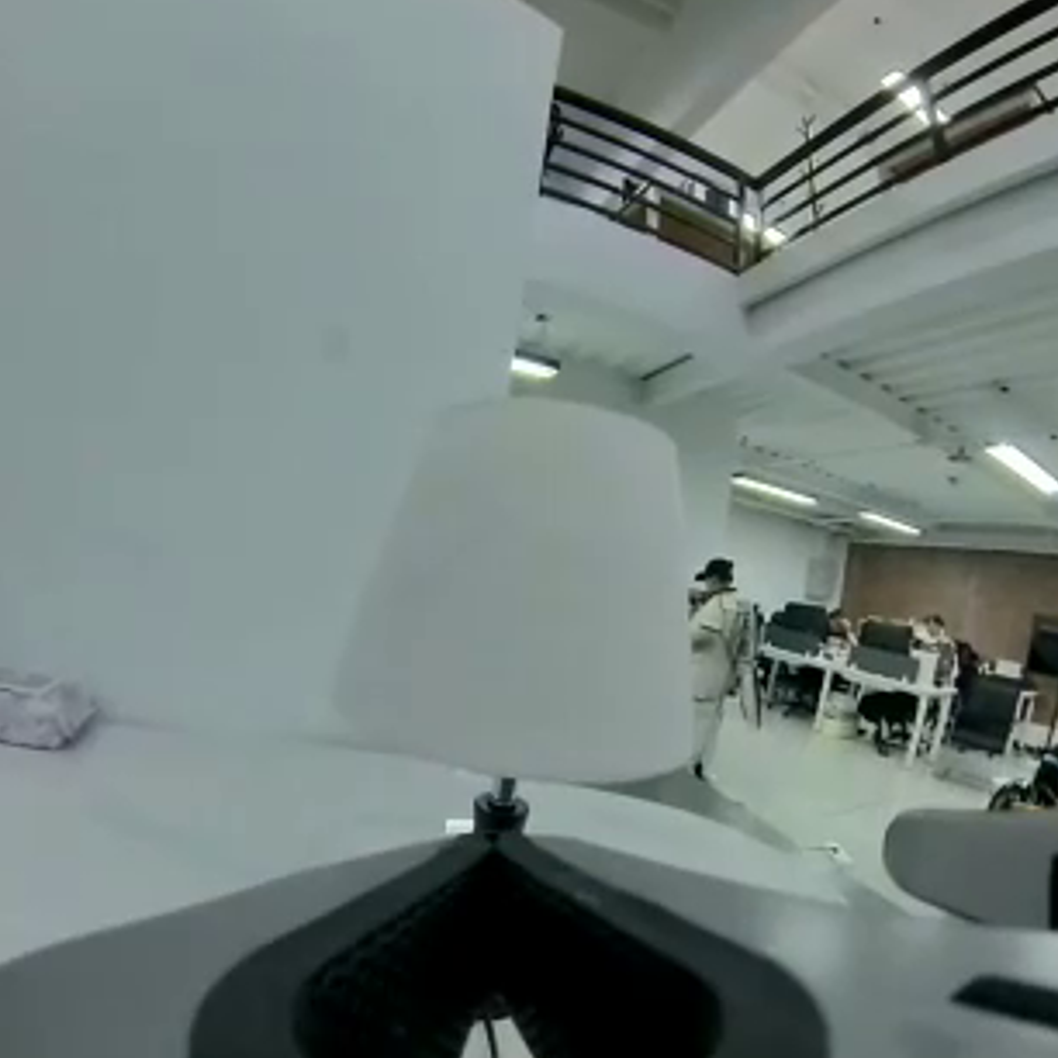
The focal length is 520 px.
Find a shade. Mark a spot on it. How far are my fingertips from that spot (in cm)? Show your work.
Where the fingertips would meet: pixel (508, 822), depth ≈ 11.0 cm
Shade: pixel (509, 596), depth ≈ 23.6 cm
Ahead = object depth − fingertip depth = 23.6 − 11.0 = 12.6 cm
Right of the fingertips ≈ 0.9 cm
Down from the fingertips ≈ -4.7 cm
Total distance = √(ahead² + right² + down²) = √(12.6² + 0.9² + (-4.7)²) = 13.5 cm
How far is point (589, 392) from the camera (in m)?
3.80
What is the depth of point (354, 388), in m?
0.67
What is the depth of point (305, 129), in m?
0.60
